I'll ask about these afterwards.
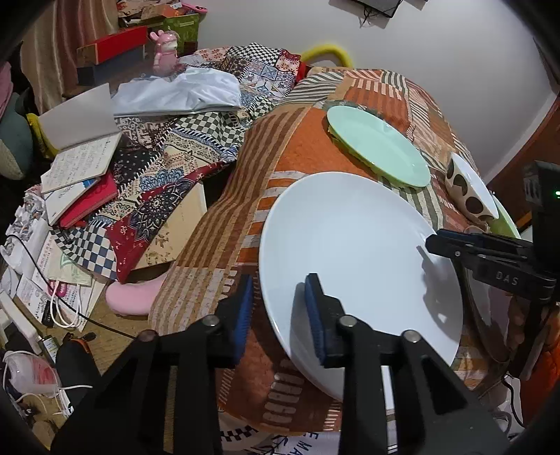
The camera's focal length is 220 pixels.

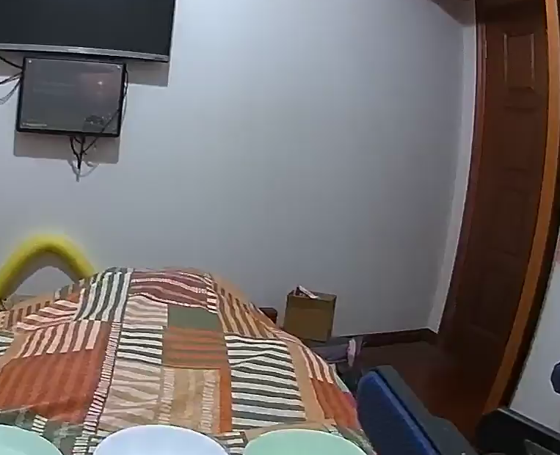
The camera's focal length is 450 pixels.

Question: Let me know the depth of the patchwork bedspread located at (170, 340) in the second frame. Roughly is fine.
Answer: 786 mm

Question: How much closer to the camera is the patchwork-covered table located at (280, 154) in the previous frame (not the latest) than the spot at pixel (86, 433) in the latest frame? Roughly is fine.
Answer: 288 mm

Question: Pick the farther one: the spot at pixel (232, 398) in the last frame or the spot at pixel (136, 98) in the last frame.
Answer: the spot at pixel (136, 98) in the last frame

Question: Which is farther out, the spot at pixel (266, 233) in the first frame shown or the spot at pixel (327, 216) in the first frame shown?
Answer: the spot at pixel (327, 216) in the first frame shown

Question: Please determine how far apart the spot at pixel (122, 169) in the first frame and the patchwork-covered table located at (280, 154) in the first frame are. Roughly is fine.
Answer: 377 mm

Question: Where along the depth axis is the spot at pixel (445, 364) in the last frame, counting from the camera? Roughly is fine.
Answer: 2334 mm

